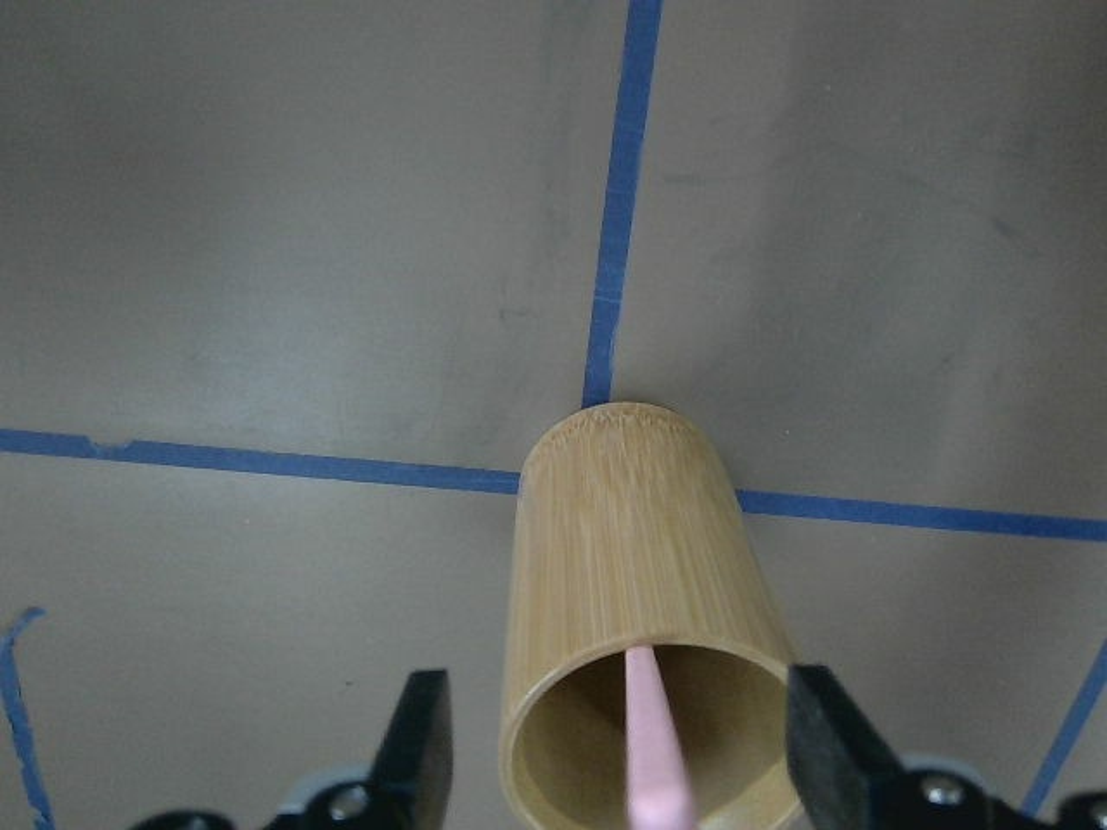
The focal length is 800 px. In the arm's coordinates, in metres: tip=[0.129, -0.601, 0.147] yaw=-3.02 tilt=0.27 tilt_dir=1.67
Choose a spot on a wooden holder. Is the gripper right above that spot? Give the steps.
Wooden holder: pixel (632, 552)
Going straight down, the gripper lands at: (606, 595)
Gap right in the picture ≈ 0.008 m
Gap up in the picture ≈ 0.001 m
Picture right, in the arm's axes = (cos(yaw), sin(yaw)) = (cos(-3.02), sin(-3.02)) = (-0.993, -0.121)
Picture up, in the arm's axes = (-sin(yaw), cos(yaw)) = (0.121, -0.993)
Move = gap right × picture right + gap up × picture up = 0.008 × (-0.993, -0.121) + 0.001 × (0.121, -0.993) = (-0.008, -0.002) m
New position = tip + move = (0.129, -0.601) + (-0.008, -0.002) = (0.121, -0.603) m
Length of the move = √((-0.008)² + (-0.002)²) = 0.008 m
Lined up (within 0.02 m)? 0.008 < 0.02, so yes
